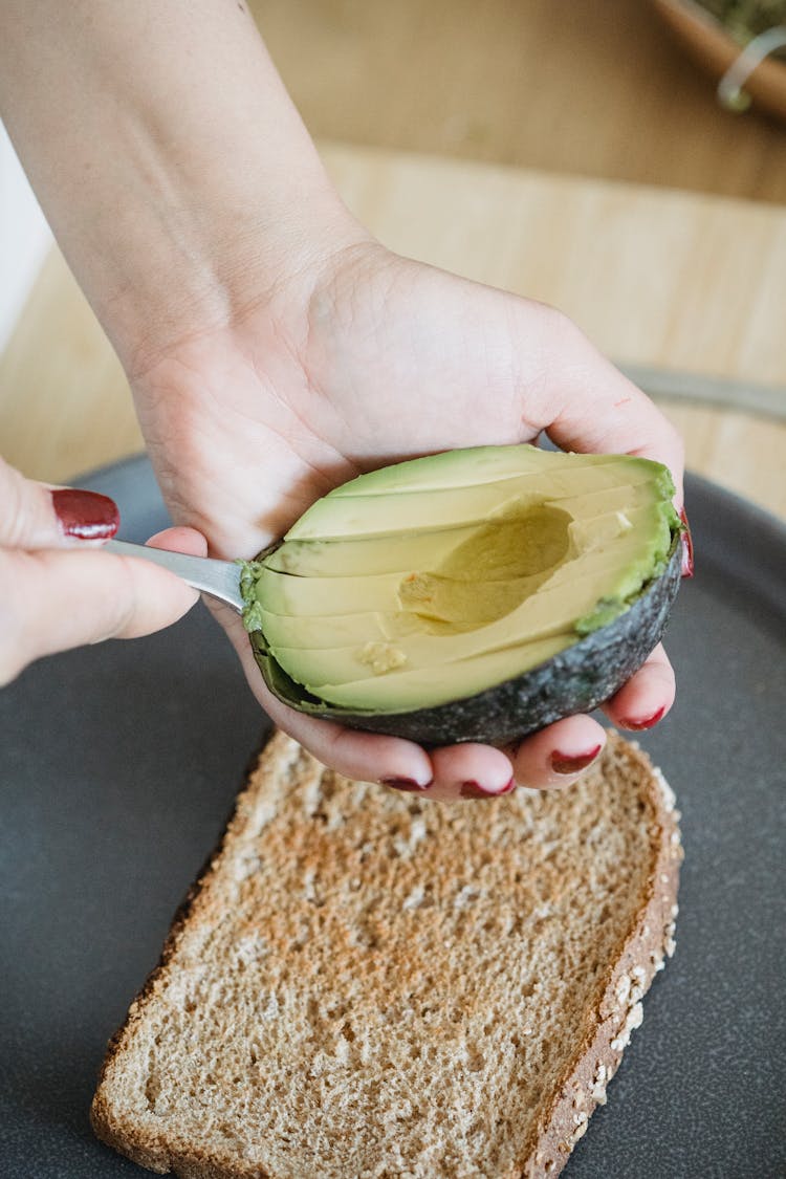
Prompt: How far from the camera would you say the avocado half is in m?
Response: Roughly 0.419 m.

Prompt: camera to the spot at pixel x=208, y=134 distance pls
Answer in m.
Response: Roughly 0.476 m.

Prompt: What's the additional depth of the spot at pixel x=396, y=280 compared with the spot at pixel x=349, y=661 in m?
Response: Roughly 0.060 m.

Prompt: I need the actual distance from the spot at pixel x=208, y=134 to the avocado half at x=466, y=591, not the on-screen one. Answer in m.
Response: Roughly 0.150 m.

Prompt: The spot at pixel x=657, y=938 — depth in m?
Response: Roughly 0.454 m.

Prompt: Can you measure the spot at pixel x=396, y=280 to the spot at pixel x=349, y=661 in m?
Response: Roughly 0.114 m.

